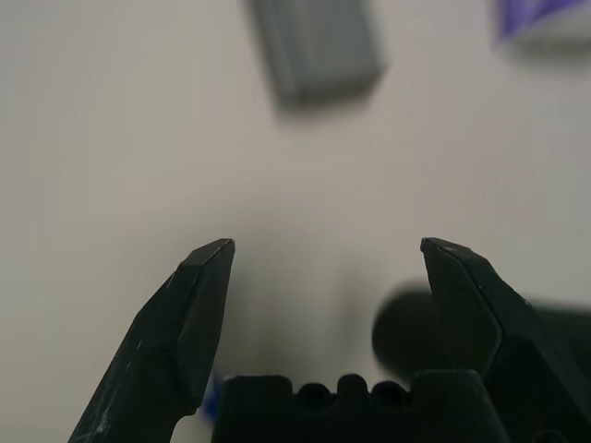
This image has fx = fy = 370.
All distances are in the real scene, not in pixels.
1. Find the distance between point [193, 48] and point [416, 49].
12.8 centimetres
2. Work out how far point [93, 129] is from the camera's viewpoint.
14.9 centimetres
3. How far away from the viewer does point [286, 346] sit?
18.7 centimetres
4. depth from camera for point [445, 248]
11.1 centimetres
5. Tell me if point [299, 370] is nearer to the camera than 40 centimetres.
yes
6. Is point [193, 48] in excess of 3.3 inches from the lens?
yes
